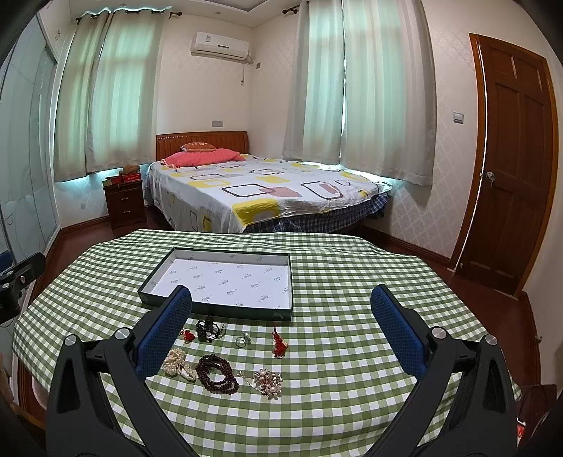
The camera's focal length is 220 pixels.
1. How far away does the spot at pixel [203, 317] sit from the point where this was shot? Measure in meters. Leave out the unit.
0.389
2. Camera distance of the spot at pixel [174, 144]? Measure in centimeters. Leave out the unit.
235.0
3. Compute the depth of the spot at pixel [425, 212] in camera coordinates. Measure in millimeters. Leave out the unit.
1530
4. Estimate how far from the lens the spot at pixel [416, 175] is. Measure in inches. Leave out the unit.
56.8
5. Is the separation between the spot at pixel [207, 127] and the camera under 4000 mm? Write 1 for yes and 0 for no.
1
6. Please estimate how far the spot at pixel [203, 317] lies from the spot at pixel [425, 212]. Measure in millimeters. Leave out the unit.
1800
